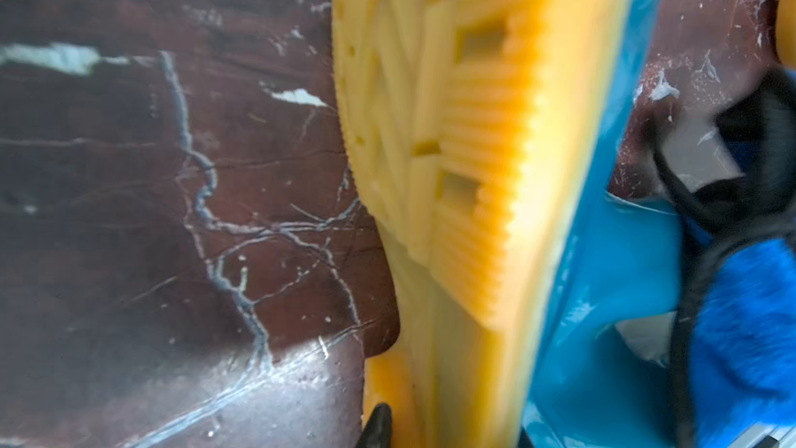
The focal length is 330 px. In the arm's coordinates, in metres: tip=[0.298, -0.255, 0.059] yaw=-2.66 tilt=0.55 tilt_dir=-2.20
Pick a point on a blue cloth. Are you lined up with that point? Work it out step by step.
Blue cloth: pixel (765, 373)
Spot straight below the gripper: (396, 350)
Gap right in the picture ~ 0.138 m
Gap up in the picture ~ -0.016 m
Picture right, in the arm's axes = (cos(yaw), sin(yaw)) = (cos(-2.66), sin(-2.66)) = (-0.886, -0.463)
Picture up, in the arm's axes = (-sin(yaw), cos(yaw)) = (0.463, -0.886)
Move = gap right * picture right + gap up * picture up = 0.138 * (-0.886, -0.463) + (-0.016) * (0.463, -0.886) = (-0.130, -0.050) m
Goal = tip + move = (0.298, -0.255) + (-0.130, -0.050) = (0.168, -0.305) m
Length of the move = sqrt((-0.130)**2 + (-0.050)**2) = 0.139 m
Lined up (within 0.02 m)? 0.139 >= 0.02, so no
